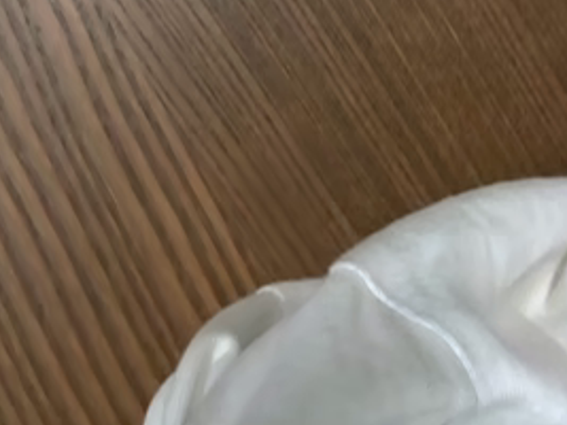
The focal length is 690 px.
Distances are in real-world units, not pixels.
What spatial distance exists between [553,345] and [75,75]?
148 mm

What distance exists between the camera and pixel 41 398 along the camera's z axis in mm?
177

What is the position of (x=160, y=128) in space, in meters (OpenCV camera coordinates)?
(-0.033, -0.022, 0.179)

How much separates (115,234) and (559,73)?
0.126m

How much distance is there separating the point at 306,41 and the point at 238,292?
6.8cm

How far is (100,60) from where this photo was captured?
0.574 feet

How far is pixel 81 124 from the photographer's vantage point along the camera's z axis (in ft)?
0.574

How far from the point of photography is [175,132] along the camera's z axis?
0.179 meters

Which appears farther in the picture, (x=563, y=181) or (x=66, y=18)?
(x=563, y=181)

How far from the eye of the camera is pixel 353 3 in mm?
186

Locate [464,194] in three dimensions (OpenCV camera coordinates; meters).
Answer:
(0.047, -0.004, 0.191)

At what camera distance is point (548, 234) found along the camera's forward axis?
193mm

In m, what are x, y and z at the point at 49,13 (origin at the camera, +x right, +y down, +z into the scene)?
(-0.060, -0.051, 0.172)

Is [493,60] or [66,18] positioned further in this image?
[493,60]

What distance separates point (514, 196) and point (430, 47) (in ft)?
0.147

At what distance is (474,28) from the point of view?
192 millimetres

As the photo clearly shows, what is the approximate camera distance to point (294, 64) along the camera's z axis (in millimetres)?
184

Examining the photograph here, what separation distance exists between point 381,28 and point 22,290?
11.7 centimetres

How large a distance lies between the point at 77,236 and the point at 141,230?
0.017 m

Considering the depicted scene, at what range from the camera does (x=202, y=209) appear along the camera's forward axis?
0.182 metres
